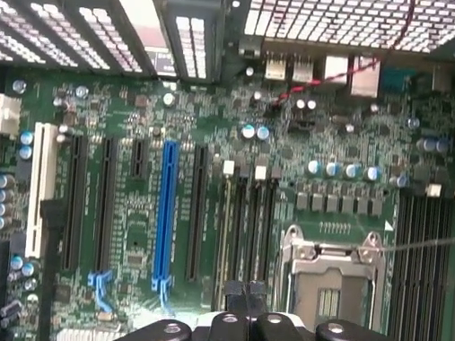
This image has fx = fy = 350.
<question>Taking 50 cm as the threshold, is the spot at pixel (354,79) beyond it from the camera?</question>
<answer>no</answer>
<question>Taking 20 cm as the threshold, is the socket @ (331,278) beyond it from the camera?</question>
<answer>yes</answer>
<question>Taking 50 cm as the threshold, is the spot at pixel (10,297) beyond it from the camera?</question>
<answer>no</answer>
<question>Taking 40 cm as the threshold, is the spot at pixel (245,83) beyond it from the camera?</question>
<answer>no</answer>
